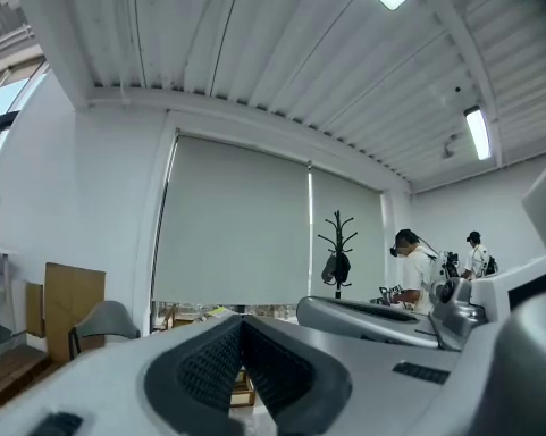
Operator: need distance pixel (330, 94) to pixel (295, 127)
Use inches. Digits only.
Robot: 22.8
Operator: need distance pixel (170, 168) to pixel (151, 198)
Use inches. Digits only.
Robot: 18.8
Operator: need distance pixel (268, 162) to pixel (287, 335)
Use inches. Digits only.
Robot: 86.2
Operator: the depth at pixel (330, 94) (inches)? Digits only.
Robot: 67.2
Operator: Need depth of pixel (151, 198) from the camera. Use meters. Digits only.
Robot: 1.251
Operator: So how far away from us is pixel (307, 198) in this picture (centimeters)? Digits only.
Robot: 229.8
